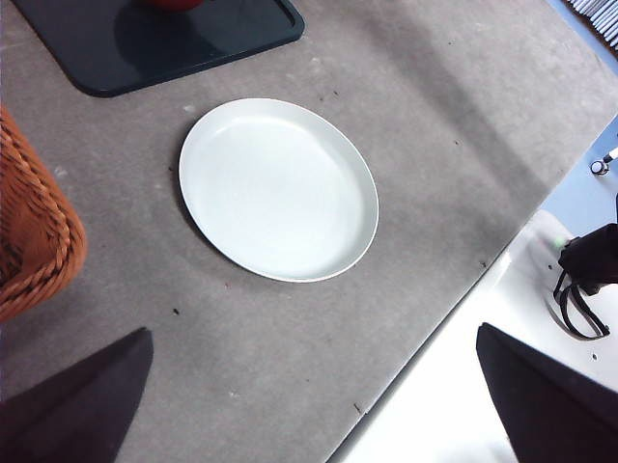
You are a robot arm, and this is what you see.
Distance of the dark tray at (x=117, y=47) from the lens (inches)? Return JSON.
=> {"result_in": 15.5}
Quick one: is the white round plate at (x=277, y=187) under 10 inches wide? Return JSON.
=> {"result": true}
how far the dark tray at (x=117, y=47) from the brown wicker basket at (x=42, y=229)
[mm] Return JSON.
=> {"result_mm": 210}
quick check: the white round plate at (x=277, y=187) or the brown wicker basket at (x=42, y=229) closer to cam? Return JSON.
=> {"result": "brown wicker basket"}
